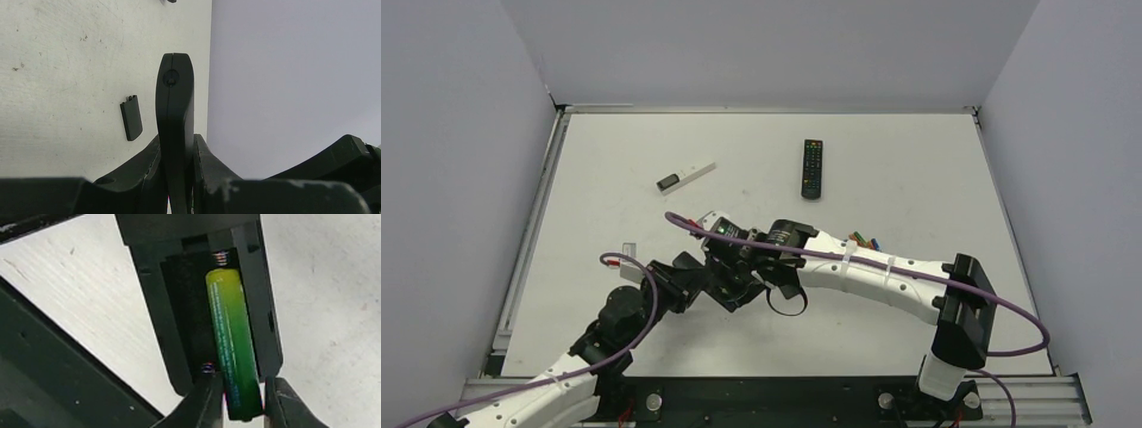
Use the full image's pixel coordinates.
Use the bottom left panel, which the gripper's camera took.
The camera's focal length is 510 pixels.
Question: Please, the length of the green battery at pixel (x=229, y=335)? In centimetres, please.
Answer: roughly 4.3 cm

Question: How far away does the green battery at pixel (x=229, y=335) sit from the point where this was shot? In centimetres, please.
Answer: roughly 14.2 cm

